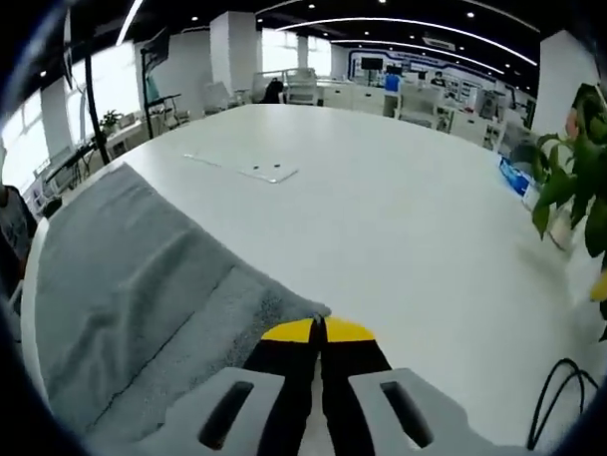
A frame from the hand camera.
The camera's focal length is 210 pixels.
camera to the surface at <397, 206> distance pls
(Unit: cm)
approximately 24 cm
What's nearer the camera in this picture, the surface at <328, 44> or the table at pixel <411, 222>?
the table at pixel <411, 222>
Camera distance of the surface at <216, 282>, in cm?
approximately 17 cm
From where this photo was taken, how far away is the surface at <281, 144>, in cm?
approximately 41 cm
is the surface at <413, 212> more distant from the lens than the surface at <229, 265>
yes
is the surface at <325, 291> closer than 30 cm to the camera
yes
